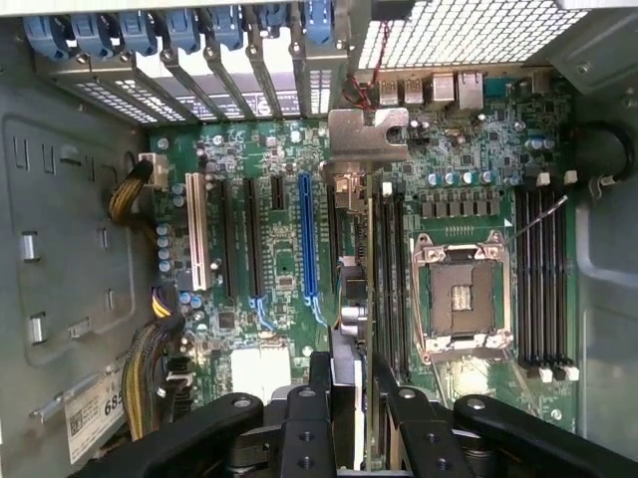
What's the camera's distance to the green motherboard at [478, 200]? Use centimeters. Return JSON.
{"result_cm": 29.8}
Ranking the square silver processor socket at [460, 298] and the spot at pixel [90, 212] by distance from the camera, which comes out farther? Return JSON.
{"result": "square silver processor socket at [460, 298]"}
checking depth order, the spot at pixel [150, 332] or the spot at pixel [396, 313] nearer the camera? Return JSON.
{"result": "spot at pixel [150, 332]"}
The spot at pixel [200, 199] or the spot at pixel [403, 412]: which one is nearer the camera? Return JSON.
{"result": "spot at pixel [403, 412]"}
So how far away from us is the spot at pixel [485, 98] in this picture? Use centimeters. Return JSON.
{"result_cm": 29.2}
What depth does the camera see the spot at pixel [89, 227] at? Use centimeters. Return JSON.
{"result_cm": 22.6}
